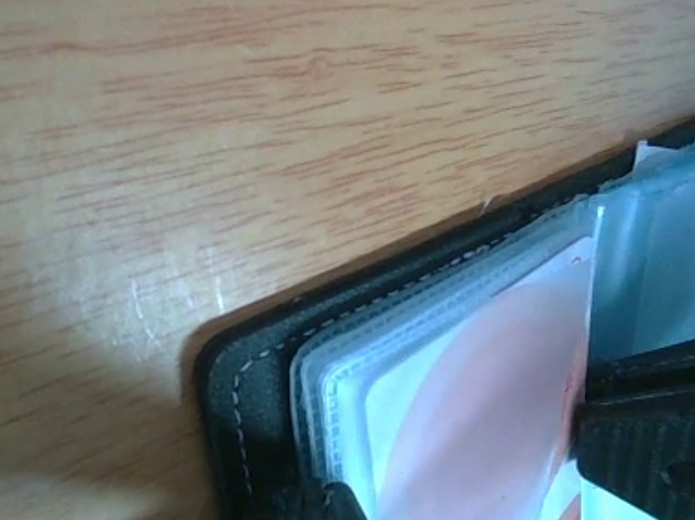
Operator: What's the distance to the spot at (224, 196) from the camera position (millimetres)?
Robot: 80
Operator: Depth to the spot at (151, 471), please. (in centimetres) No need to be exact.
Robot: 8
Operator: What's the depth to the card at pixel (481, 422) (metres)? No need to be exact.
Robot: 0.11
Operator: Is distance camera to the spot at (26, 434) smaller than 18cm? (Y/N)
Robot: Y
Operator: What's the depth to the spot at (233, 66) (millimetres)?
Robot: 76
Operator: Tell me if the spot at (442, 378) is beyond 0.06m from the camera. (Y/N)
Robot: Y
